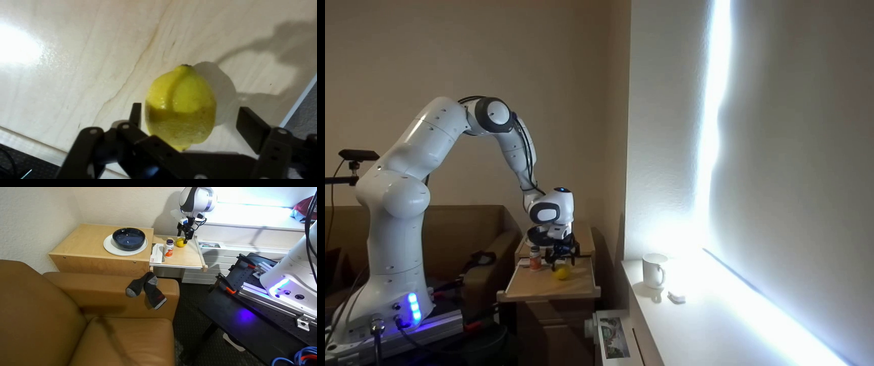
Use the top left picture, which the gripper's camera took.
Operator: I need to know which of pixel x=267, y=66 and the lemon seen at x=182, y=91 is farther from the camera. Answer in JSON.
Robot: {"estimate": "pixel x=267, y=66"}
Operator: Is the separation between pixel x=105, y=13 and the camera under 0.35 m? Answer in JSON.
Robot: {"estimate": true}
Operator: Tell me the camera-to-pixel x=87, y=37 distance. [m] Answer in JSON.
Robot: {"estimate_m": 0.183}
